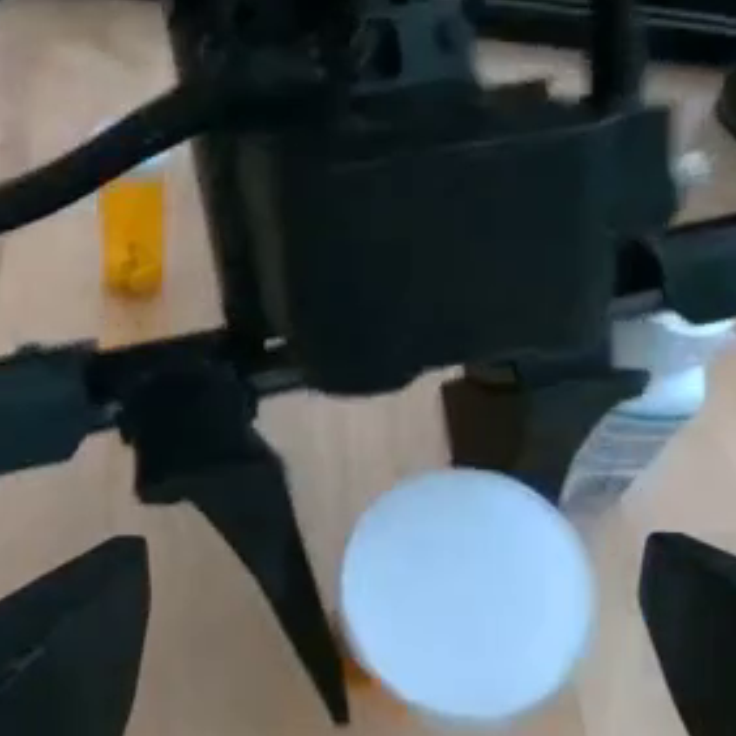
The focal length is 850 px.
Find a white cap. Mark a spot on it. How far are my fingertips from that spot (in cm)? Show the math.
Where the fingertips would meet: at (394, 566), depth ≈ 10.9 cm
White cap: at (468, 570), depth ≈ 15.1 cm
Ahead = object depth - fingertip depth = 15.1 - 10.9 = 4.2 cm
Right of the fingertips ≈ 1.7 cm
Down from the fingertips ≈ 0.8 cm
Total distance = √(ahead² + right² + down²) = √(4.2² + 1.7² + 0.8²) = 4.6 cm
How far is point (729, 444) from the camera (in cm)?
31.6
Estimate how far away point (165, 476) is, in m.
0.164
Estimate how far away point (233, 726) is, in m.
0.228
